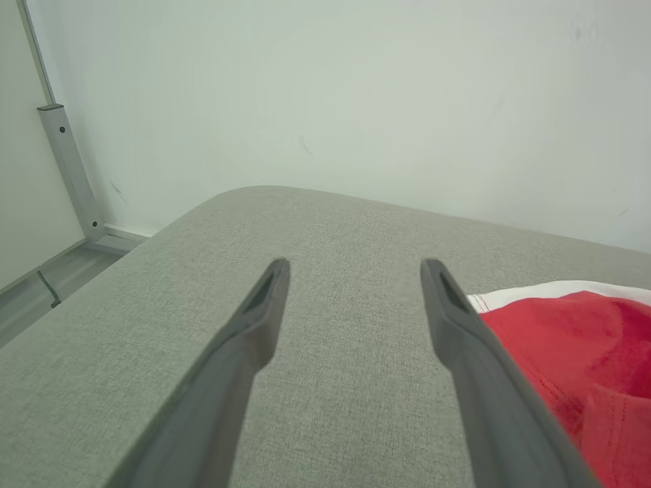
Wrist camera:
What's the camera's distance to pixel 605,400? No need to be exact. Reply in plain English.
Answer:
Roughly 15 cm.
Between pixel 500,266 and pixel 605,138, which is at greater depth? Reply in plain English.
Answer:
Pixel 605,138, I'd say.
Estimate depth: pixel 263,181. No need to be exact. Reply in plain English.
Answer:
Around 65 cm.
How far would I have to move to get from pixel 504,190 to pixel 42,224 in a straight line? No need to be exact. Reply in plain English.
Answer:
I get 87 cm.
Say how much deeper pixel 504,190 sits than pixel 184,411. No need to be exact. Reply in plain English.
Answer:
by 47 cm
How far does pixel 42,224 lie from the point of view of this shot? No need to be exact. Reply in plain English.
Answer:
Approximately 68 cm.
